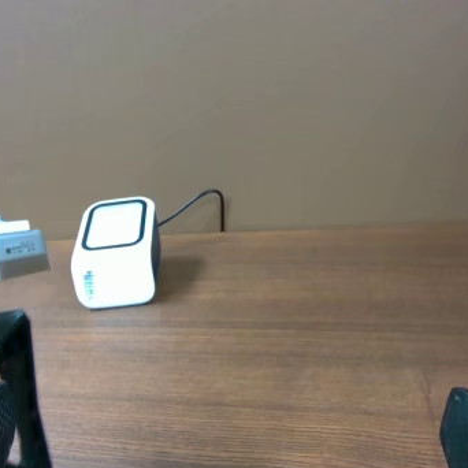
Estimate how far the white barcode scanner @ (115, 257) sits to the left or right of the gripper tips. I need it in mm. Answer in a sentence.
That's 124 mm left.

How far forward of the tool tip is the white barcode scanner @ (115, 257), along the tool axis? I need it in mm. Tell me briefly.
358 mm.

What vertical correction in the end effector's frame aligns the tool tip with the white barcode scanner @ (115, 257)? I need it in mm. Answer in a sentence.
Move the gripper 140 mm down.

